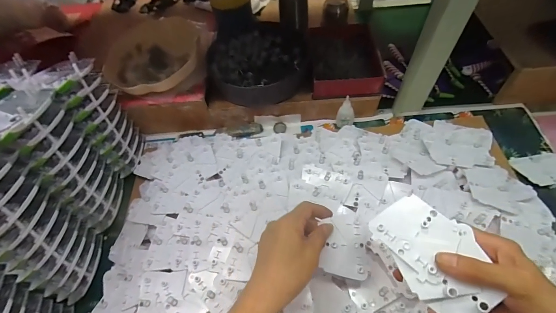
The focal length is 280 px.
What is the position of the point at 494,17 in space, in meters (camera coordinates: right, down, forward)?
(0.449, -0.288, 0.570)

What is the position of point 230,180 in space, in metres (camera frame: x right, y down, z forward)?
(-0.083, 0.042, 0.476)

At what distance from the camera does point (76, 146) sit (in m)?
0.42

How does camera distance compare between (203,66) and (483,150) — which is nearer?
(483,150)

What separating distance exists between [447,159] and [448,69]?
0.27 m

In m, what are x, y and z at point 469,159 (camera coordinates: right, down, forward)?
(0.318, 0.004, 0.459)

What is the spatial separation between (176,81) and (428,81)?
463 mm

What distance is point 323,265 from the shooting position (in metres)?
0.35

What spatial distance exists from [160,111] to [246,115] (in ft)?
0.57

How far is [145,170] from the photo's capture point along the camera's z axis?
527mm

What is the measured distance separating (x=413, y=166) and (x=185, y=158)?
395 mm

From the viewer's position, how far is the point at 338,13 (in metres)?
0.64

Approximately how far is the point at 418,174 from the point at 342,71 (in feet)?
0.82

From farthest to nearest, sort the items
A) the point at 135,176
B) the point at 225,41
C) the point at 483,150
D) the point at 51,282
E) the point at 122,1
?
1. the point at 122,1
2. the point at 225,41
3. the point at 135,176
4. the point at 483,150
5. the point at 51,282

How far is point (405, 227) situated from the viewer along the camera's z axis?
29.9 cm

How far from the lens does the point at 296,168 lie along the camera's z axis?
0.48m

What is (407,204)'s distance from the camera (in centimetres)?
30.7

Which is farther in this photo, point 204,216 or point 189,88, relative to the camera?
point 189,88

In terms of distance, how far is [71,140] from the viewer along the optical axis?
1.354 ft

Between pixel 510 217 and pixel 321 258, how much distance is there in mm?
292

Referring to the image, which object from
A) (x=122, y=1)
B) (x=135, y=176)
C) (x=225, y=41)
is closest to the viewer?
(x=135, y=176)

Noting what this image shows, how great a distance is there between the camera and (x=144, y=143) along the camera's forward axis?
0.59 m

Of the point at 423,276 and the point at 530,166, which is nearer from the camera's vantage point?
the point at 423,276
